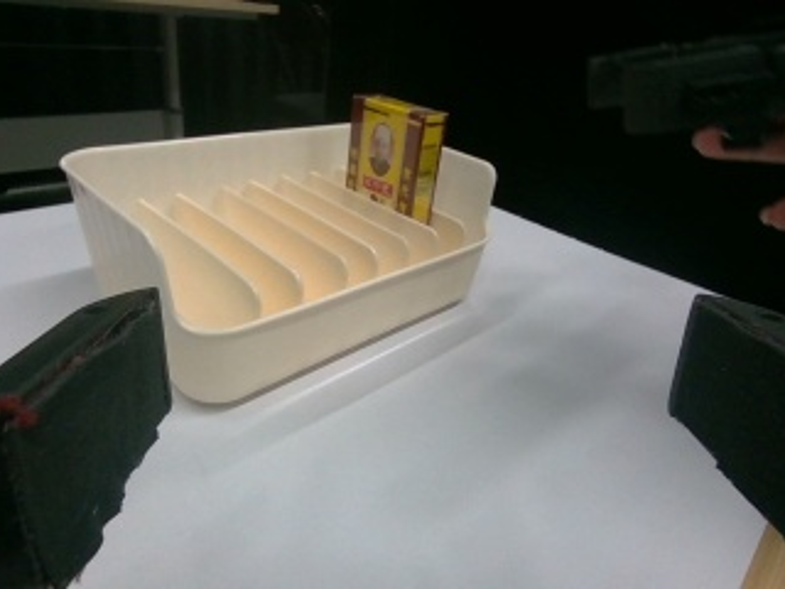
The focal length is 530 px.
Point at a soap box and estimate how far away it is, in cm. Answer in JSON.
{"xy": [398, 131], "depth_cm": 32.2}
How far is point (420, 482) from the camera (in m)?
0.235
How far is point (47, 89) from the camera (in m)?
1.659
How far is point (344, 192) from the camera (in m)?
0.368
